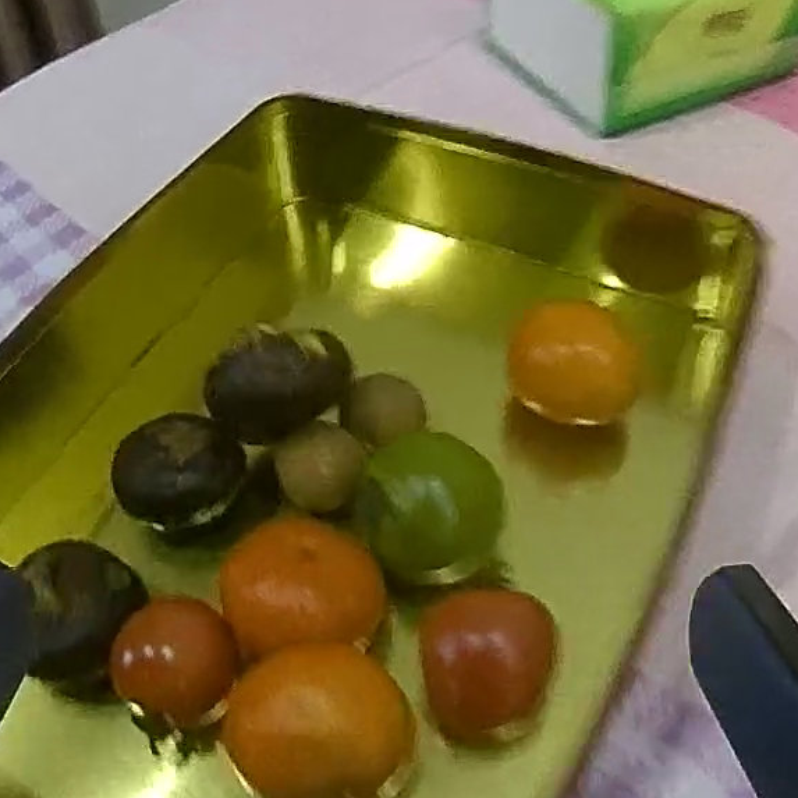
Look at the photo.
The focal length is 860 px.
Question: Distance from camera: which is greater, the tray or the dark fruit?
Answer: the tray

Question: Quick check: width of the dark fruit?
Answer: about 40 mm

